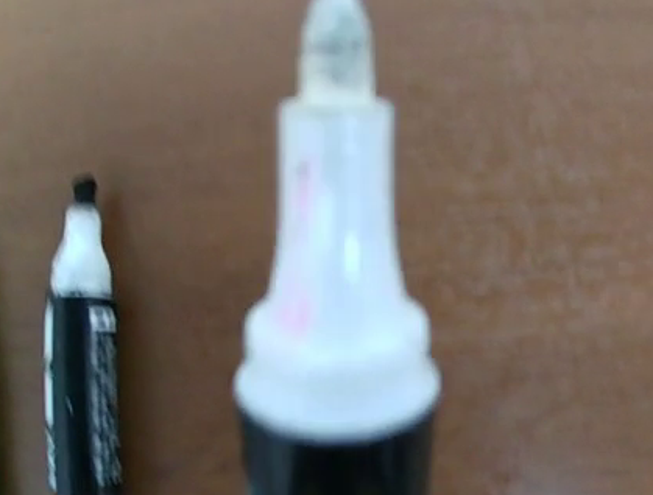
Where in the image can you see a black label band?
(86, 421)

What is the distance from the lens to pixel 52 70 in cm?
14.9

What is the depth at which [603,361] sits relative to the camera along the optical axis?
12.9cm

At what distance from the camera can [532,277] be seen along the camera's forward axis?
5.24 inches

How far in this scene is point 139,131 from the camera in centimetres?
14.5

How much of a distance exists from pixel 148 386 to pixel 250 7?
0.09 m

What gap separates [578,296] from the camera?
0.432 feet

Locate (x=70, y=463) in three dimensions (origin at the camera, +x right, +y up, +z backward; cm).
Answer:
(-5.2, -4.2, -12.0)

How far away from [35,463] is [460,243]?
107 millimetres

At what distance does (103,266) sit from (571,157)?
4.04 inches

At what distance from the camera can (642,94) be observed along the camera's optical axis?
0.14 m

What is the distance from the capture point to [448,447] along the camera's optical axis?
12.9 centimetres

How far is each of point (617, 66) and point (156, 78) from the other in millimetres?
108

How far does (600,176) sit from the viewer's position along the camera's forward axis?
0.14 metres

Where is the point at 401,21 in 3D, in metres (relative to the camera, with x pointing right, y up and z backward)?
(0.017, 0.052, -0.144)
